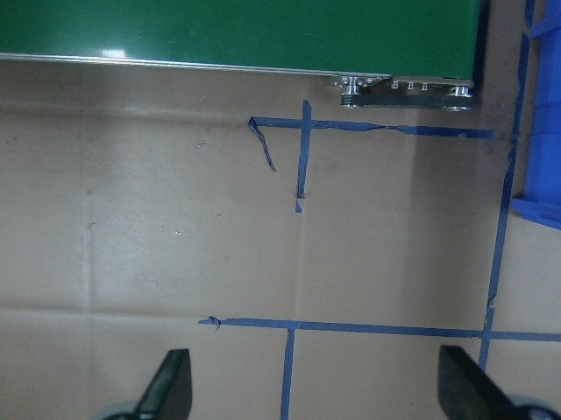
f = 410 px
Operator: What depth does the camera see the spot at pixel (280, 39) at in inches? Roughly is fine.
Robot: Approximately 15 inches.
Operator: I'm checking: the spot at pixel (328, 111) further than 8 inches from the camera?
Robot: Yes.
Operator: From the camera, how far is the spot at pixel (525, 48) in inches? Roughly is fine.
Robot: Approximately 18 inches.
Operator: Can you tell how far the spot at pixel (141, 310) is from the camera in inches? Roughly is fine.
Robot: Approximately 19 inches.
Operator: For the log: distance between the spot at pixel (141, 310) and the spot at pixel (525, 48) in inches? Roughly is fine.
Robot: Approximately 21 inches.
